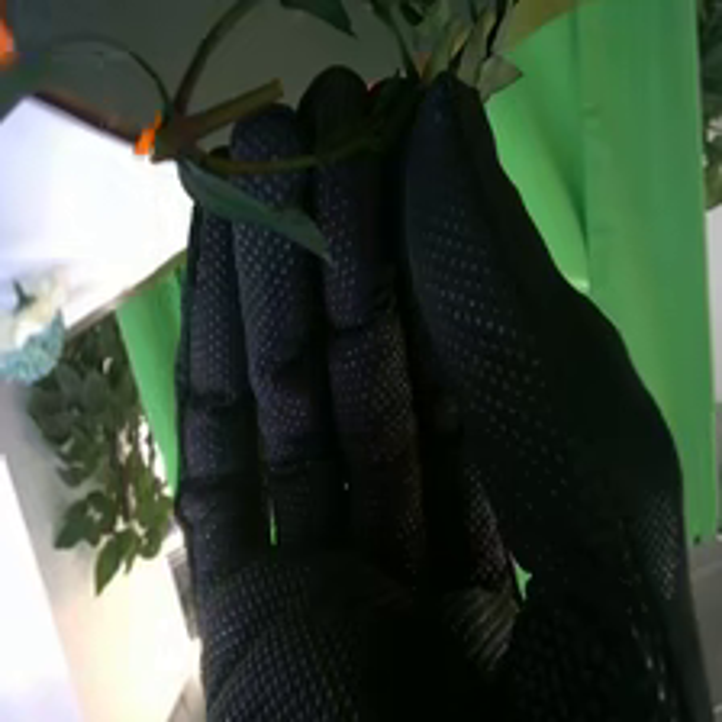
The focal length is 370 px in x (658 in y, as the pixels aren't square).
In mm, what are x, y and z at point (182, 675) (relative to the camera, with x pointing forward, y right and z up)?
(3201, -1616, -1579)

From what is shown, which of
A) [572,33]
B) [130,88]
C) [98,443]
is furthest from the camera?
[98,443]

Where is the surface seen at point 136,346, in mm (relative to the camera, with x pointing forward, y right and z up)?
(1327, -835, 25)

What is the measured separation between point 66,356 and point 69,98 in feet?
10.021

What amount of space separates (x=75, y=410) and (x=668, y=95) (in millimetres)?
3351

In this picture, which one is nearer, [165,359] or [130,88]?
[130,88]

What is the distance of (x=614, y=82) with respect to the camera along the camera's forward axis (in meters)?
1.085

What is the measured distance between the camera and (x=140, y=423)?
9.181 ft

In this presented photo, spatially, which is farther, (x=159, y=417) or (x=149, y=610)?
(x=149, y=610)

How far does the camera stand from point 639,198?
1.119 m

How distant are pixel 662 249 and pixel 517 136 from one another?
0.505m

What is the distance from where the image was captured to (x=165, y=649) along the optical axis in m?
3.060

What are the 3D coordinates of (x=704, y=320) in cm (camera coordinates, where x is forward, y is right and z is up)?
(116.6, 109.7, 6.9)

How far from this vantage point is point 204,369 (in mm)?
87

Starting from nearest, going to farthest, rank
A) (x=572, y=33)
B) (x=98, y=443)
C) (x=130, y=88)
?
(x=130, y=88), (x=572, y=33), (x=98, y=443)

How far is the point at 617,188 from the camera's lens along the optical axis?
111.2 centimetres

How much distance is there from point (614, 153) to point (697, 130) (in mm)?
272

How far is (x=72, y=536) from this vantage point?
249.2 cm

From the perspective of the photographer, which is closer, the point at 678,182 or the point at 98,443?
the point at 678,182

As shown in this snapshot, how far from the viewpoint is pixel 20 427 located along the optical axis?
234.2 cm

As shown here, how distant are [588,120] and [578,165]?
0.075 metres

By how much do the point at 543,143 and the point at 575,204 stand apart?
149mm

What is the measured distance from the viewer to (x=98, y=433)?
261.8 cm
